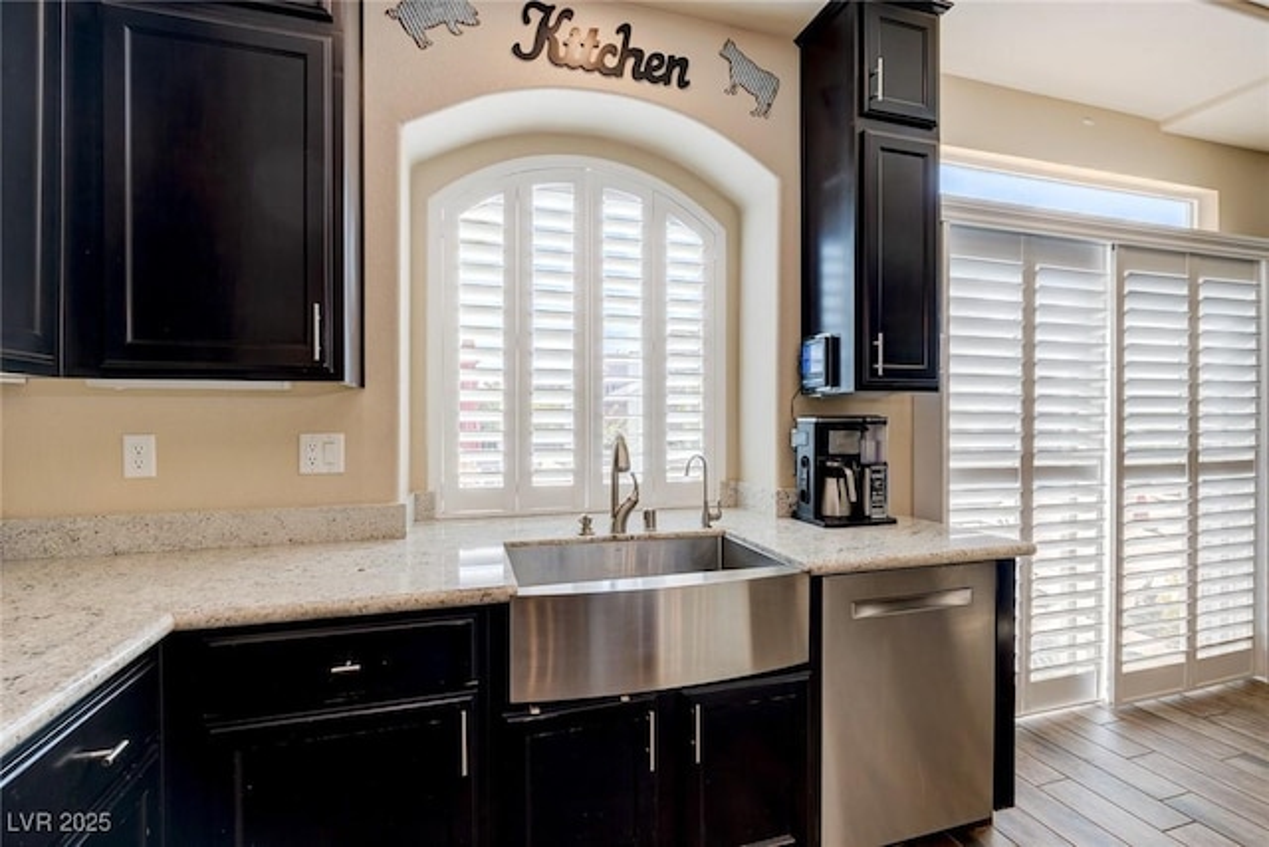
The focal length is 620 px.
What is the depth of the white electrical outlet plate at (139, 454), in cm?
180.0
